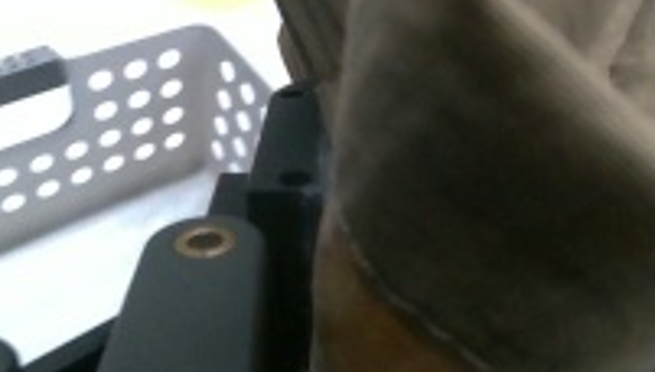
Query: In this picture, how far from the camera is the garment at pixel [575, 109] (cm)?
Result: roughly 4.8 centimeters
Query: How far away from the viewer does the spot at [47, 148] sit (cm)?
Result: roughly 28.3 centimeters
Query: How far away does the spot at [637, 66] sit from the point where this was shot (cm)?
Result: roughly 7.6 centimeters
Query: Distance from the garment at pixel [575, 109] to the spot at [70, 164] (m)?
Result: roughly 0.277 meters
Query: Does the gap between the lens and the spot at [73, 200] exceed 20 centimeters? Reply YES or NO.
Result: YES
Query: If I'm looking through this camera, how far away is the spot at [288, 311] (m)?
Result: roughly 0.089 meters
